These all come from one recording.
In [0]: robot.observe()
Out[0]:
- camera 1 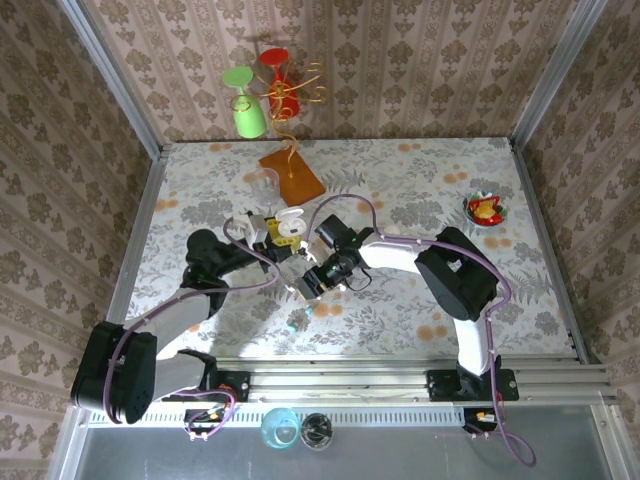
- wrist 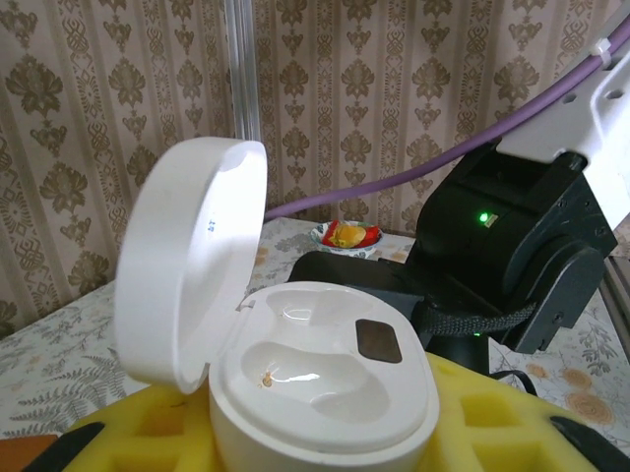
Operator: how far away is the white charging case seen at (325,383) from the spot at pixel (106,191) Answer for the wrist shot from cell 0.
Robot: 64.1cm
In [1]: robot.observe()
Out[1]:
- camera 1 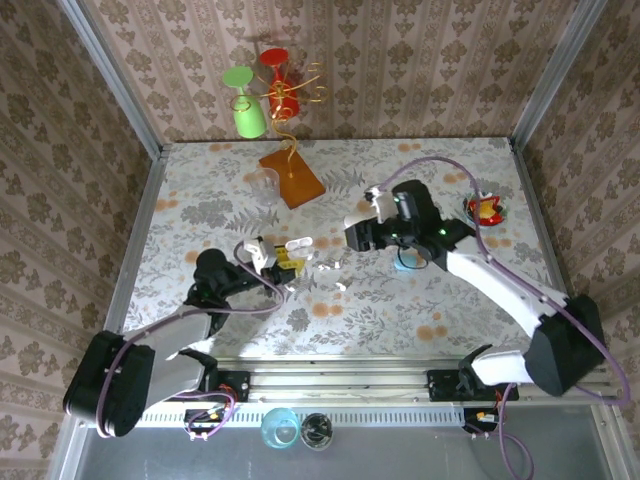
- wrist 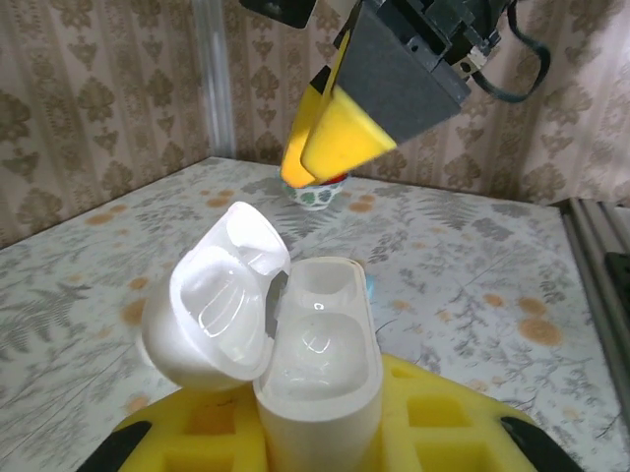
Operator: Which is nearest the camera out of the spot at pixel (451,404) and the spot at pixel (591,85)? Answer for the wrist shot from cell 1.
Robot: the spot at pixel (451,404)
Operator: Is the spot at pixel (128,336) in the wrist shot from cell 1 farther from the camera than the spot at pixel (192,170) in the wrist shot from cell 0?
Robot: yes
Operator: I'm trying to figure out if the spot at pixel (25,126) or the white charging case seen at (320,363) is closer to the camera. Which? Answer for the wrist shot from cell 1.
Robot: the white charging case seen at (320,363)
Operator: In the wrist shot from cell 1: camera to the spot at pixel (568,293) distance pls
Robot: 42.9cm
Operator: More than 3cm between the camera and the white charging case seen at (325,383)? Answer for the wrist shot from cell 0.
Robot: yes
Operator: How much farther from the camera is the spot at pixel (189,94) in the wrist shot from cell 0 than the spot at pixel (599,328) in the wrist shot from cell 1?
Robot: 34.9cm
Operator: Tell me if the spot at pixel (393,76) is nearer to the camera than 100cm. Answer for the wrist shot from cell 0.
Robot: yes
